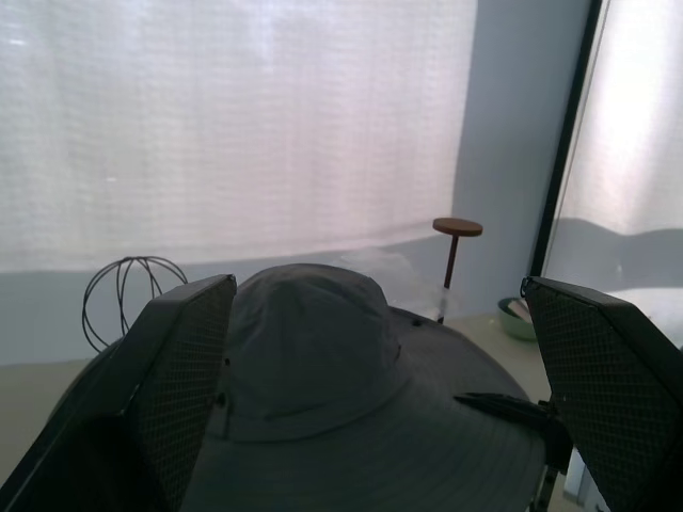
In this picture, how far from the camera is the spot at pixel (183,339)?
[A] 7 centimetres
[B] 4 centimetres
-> A
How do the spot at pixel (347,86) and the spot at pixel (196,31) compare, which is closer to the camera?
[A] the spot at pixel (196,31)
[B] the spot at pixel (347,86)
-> A
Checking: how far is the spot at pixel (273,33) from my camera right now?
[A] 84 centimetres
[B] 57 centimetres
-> A
